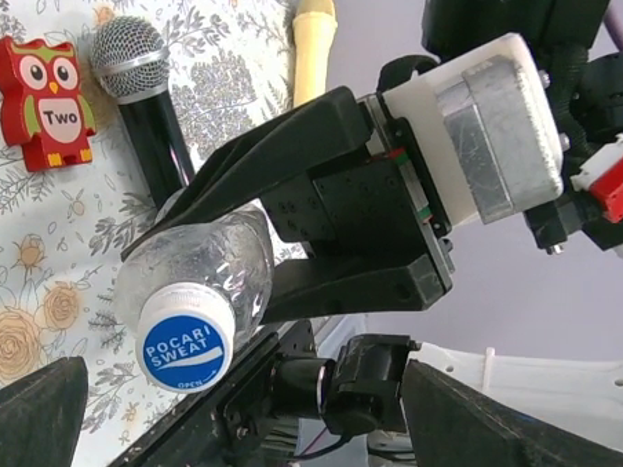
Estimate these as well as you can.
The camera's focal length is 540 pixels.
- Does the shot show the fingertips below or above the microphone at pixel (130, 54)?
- Below.
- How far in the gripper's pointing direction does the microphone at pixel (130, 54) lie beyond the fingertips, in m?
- 0.245 meters.
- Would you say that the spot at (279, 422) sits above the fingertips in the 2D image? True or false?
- False.
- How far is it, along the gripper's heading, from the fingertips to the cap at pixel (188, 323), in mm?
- 17 millimeters.
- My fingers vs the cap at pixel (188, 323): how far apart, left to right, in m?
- Left: 0.017 meters.
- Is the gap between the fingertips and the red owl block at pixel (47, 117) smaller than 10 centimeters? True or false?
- False.
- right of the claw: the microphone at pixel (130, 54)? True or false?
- False.
